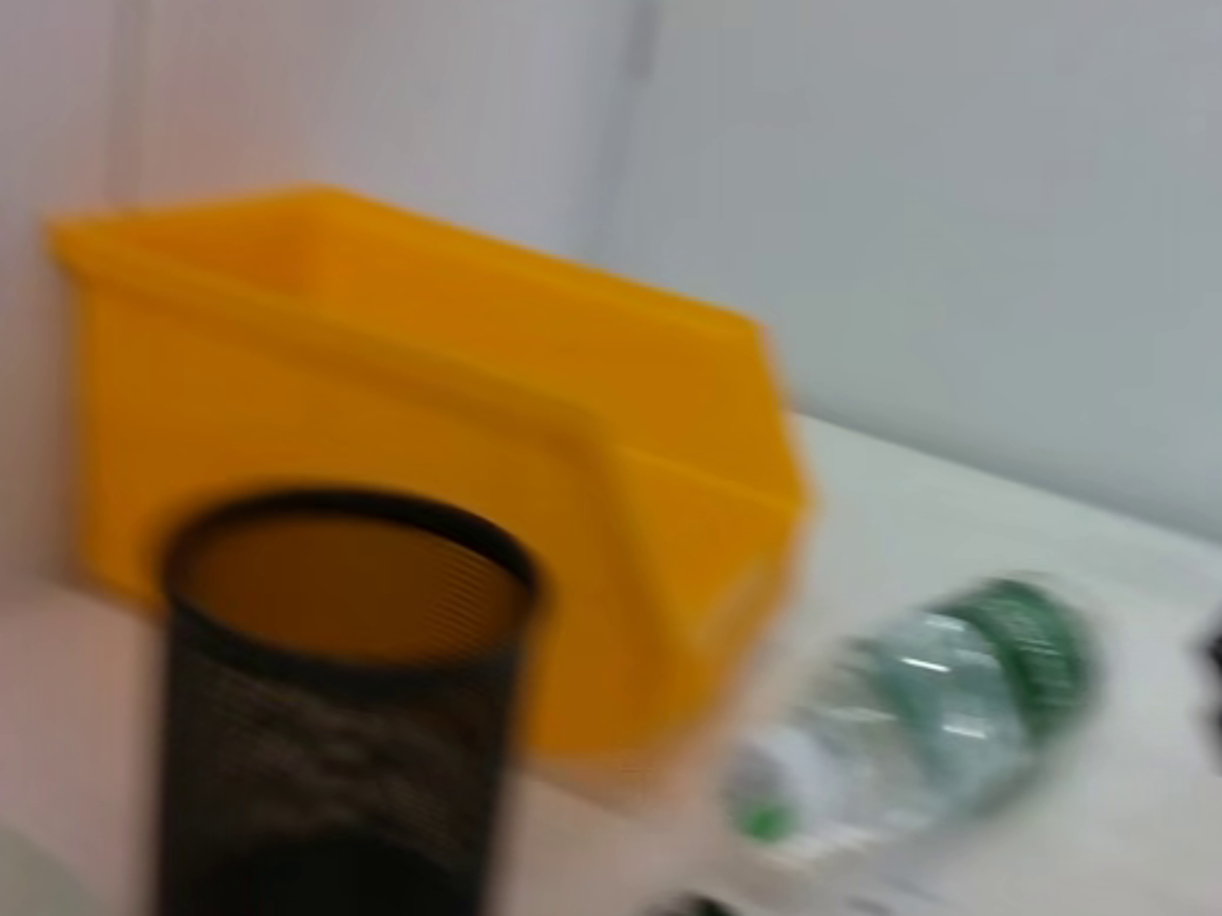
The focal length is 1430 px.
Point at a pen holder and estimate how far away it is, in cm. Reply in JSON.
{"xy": [337, 761], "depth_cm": 28.7}
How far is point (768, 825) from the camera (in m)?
0.390
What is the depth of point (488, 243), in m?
0.533
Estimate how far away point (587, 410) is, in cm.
39.0
